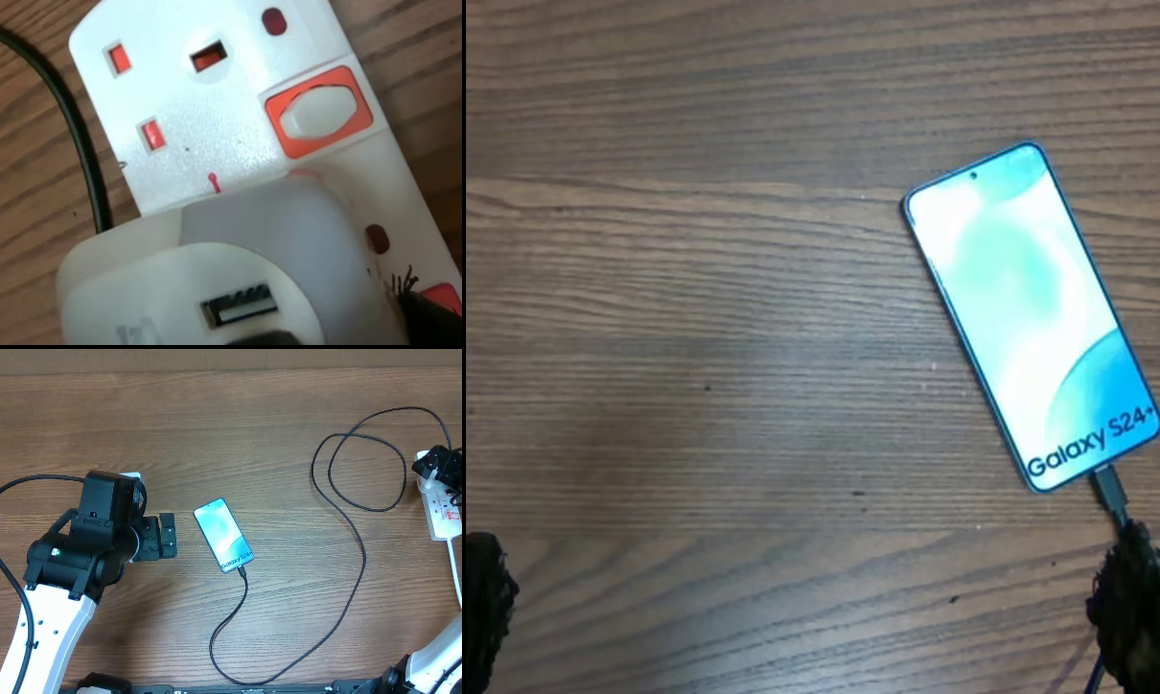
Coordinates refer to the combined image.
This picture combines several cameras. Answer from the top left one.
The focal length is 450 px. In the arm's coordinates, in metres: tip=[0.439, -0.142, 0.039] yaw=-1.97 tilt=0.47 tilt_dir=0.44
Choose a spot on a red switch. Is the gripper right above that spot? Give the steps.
Red switch: pixel (317, 111)
Spot straight below the gripper: (169, 313)
Gap right in the picture ≈ 0.027 m
Gap up in the picture ≈ 0.042 m
Picture right, in the arm's axes = (cos(yaw), sin(yaw)) = (cos(-1.97), sin(-1.97)) = (-0.389, -0.921)
Picture up, in the arm's axes = (-sin(yaw), cos(yaw)) = (0.921, -0.389)
Move = gap right × picture right + gap up × picture up = 0.027 × (-0.389, -0.921) + 0.042 × (0.921, -0.389) = (0.028, -0.041) m
New position = tip + move = (0.439, -0.142) + (0.028, -0.041) = (0.467, -0.183) m
Length of the move = √(0.028² + (-0.041)²) = 0.050 m
Lined up (within 0.02 m)? 0.050 ≥ 0.02, so no
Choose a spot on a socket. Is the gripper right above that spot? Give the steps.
Socket: pixel (203, 54)
Spot straight below the gripper: (169, 313)
Gap right in the picture ≈ 0.000 m
Gap up in the picture ≈ 0.055 m
Picture right, in the arm's axes = (cos(yaw), sin(yaw)) = (cos(-1.97), sin(-1.97)) = (-0.389, -0.921)
Picture up, in the arm's axes = (-sin(yaw), cos(yaw)) = (0.921, -0.389)
Move = gap right × picture right + gap up × picture up = 0.000 × (-0.389, -0.921) + 0.055 × (0.921, -0.389) = (0.051, -0.021) m
New position = tip + move = (0.439, -0.142) + (0.051, -0.021) = (0.490, -0.163) m
Length of the move = √(0.051² + (-0.021)²) = 0.055 m
Lined up (within 0.02 m)? 0.055 ≥ 0.02, so no
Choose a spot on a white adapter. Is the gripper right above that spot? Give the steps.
White adapter: pixel (215, 283)
Spot straight below the gripper: (169, 313)
Gap right in the picture ≈ 0.012 m
Gap up in the picture ≈ 0.013 m
Picture right, in the arm's axes = (cos(yaw), sin(yaw)) = (cos(-1.97), sin(-1.97)) = (-0.389, -0.921)
Picture up, in the arm's axes = (-sin(yaw), cos(yaw)) = (0.921, -0.389)
Move = gap right × picture right + gap up × picture up = 0.012 × (-0.389, -0.921) + 0.013 × (0.921, -0.389) = (0.007, -0.016) m
New position = tip + move = (0.439, -0.142) + (0.007, -0.016) = (0.446, -0.158) m
Length of the move = √(0.007² + (-0.016)²) = 0.017 m
Lined up (within 0.02 m)? 0.017 < 0.02, so yes
